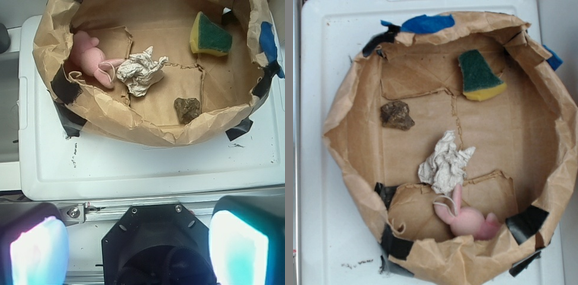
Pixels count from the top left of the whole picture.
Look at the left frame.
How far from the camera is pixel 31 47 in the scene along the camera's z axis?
303 mm

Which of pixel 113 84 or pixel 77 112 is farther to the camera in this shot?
pixel 113 84

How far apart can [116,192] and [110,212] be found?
32 millimetres

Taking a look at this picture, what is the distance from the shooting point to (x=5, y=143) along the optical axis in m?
0.367

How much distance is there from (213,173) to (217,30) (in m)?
0.200

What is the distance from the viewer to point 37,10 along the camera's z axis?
30.6 centimetres

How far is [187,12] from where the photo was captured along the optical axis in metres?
0.305

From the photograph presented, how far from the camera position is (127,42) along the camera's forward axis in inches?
11.75

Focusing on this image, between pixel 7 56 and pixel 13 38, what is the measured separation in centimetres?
3.4

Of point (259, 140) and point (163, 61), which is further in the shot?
point (259, 140)

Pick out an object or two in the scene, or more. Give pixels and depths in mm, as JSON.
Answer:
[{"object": "green sponge", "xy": [210, 34], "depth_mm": 262}]

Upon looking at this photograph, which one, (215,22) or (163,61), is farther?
(215,22)

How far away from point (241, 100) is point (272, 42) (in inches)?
4.34

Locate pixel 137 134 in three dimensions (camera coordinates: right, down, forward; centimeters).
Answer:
(-0.4, -0.7, 16.8)

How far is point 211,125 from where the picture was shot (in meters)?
0.168

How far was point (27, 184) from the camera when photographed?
282mm

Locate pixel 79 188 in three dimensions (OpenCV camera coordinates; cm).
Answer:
(-9.3, 6.8, 28.3)

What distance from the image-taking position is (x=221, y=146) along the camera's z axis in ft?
0.964
